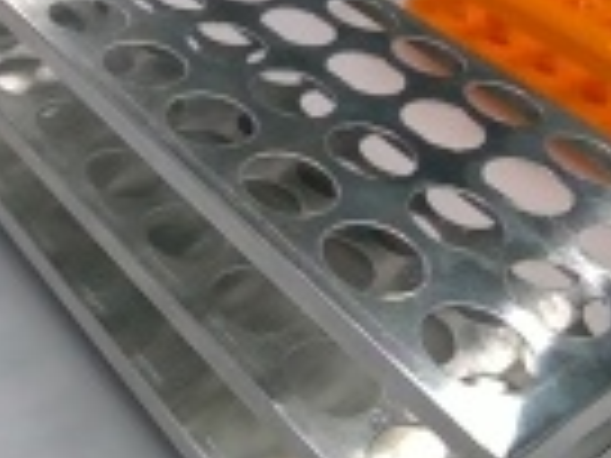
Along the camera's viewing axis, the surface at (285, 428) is 19 centimeters out.
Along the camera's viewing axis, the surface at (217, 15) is 23 centimeters out.
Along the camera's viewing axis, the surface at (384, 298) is 17 centimeters out.
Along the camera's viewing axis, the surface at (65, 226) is 24 centimeters out.
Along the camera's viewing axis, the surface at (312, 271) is 17 centimeters out.
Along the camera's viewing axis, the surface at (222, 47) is 22 centimeters out.
